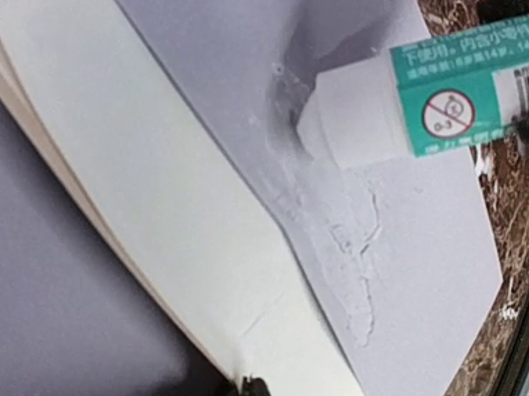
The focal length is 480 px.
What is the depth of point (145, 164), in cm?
8.1
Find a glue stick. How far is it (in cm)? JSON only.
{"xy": [456, 90], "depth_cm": 7.9}
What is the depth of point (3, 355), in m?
0.07
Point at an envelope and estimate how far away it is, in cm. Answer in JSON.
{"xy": [14, 348], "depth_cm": 6.8}
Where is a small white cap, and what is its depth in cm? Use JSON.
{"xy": [351, 124], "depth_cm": 8.9}
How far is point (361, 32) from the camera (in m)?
0.12
